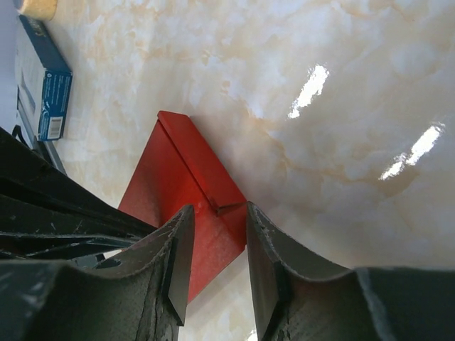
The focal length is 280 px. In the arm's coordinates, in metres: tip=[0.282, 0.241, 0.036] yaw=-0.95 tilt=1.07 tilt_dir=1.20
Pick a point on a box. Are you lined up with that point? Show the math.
Box: pixel (43, 72)
Going straight down, the gripper lands at: (224, 209)
Error right in the picture ≈ -0.317 m
Error up in the picture ≈ 0.137 m
Picture right, in the arm's axes = (cos(yaw), sin(yaw)) = (cos(-0.95), sin(-0.95)) = (0.582, -0.813)
Picture up, in the arm's axes = (-sin(yaw), cos(yaw)) = (0.813, 0.582)
Move = error right * picture right + error up * picture up = -0.317 * (0.582, -0.813) + 0.137 * (0.813, 0.582) = (-0.073, 0.337) m
Target = tip + move = (0.282, 0.241) + (-0.073, 0.337) = (0.209, 0.578) m
Length of the move = sqrt((-0.073)^2 + 0.337^2) = 0.345 m
Lined up (within 0.02 m)? 0.345 >= 0.02, so no
